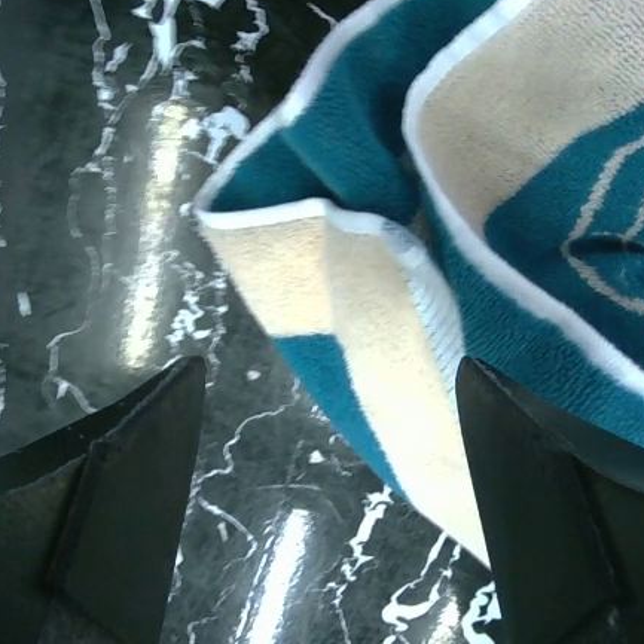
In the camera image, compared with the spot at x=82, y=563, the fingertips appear higher.
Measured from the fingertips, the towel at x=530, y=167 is 9.7 centimetres away.
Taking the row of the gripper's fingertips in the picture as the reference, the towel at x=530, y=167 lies above it.
